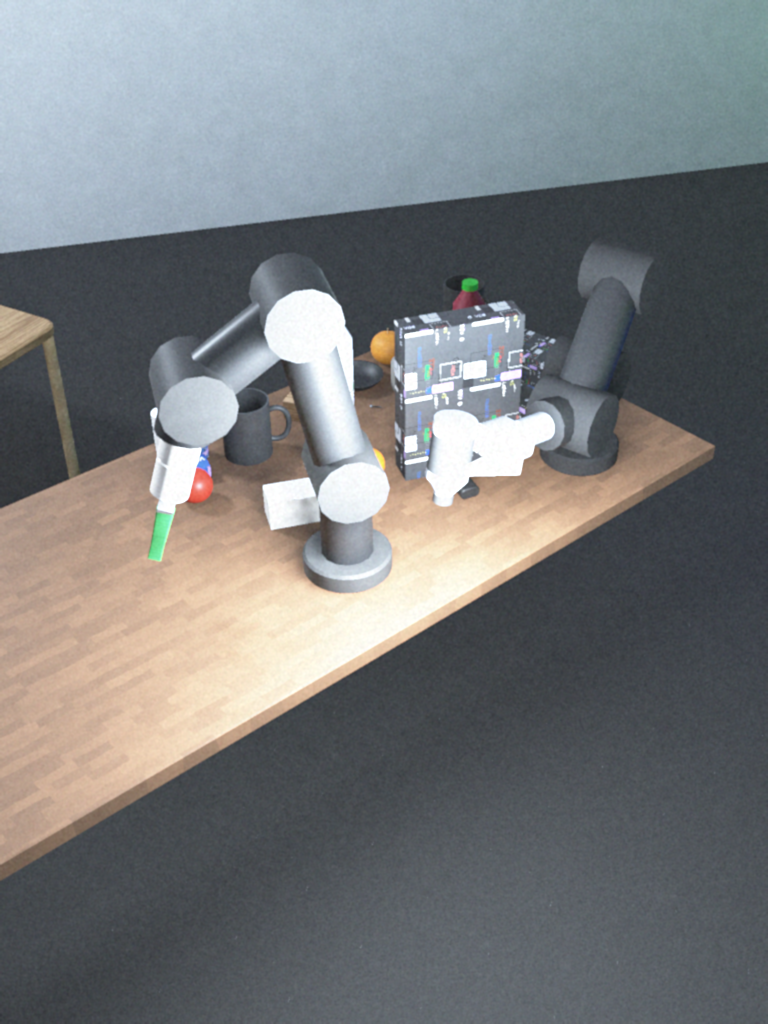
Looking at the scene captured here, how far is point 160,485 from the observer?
1.740 meters

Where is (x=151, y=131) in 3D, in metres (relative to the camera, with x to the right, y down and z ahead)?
(-0.794, -1.300, 4.233)

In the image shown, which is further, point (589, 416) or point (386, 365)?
point (386, 365)

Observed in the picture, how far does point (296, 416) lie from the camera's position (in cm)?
227.4

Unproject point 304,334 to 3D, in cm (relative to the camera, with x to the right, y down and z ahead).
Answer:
(-10.4, -23.2, 161.7)

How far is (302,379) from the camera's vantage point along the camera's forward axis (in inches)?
66.23

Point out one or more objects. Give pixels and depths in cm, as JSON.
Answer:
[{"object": "mug", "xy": [253, 429], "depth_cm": 212.7}, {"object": "bottle", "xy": [450, 453], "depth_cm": 174.1}]

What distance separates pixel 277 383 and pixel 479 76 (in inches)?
62.03

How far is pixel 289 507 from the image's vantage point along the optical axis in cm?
200.3

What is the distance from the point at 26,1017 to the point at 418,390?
3.940ft

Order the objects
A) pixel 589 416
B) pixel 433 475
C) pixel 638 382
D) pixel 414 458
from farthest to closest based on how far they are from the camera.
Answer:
pixel 638 382 → pixel 414 458 → pixel 589 416 → pixel 433 475

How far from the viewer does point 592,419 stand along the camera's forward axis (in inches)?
74.66

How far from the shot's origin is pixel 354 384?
2377 mm

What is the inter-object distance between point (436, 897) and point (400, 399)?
34.57 inches

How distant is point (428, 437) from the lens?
2.087 metres

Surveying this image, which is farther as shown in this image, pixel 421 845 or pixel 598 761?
pixel 598 761

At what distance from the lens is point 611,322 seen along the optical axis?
1988 millimetres

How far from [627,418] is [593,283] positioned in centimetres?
32.5
